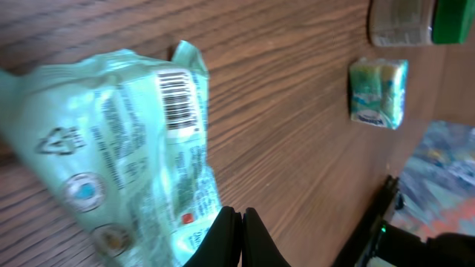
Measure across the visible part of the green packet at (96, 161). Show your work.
Actual size ≈ 6.8 cm
Edges: (29, 168), (206, 151)
Size in pixels = √((206 − 29)² + (168 − 151)²) = 178 px
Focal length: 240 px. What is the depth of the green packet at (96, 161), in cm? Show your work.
Depth = focal length × actual size / size in pixels = 240 × 6.8 / 178 = 9.2 cm
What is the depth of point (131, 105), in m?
0.089
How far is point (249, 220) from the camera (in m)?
0.079
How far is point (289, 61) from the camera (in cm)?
19.1
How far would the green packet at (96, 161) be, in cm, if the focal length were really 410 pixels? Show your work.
Depth = focal length × actual size / size in pixels = 410 × 6.8 / 178 = 15.7 cm
